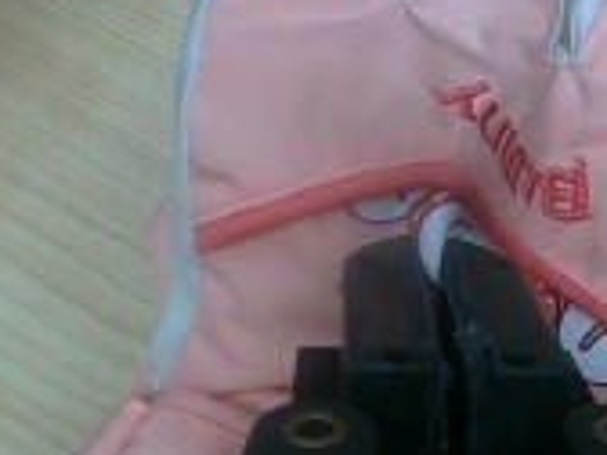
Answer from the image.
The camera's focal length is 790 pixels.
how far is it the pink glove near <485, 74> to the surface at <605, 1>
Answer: The distance is about 3.8 centimeters.
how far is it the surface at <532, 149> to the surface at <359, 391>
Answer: The distance is about 6.4 centimeters.
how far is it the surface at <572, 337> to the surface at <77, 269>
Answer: The distance is about 12.8 centimeters.
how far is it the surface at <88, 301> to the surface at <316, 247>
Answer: The distance is about 9.6 centimeters.
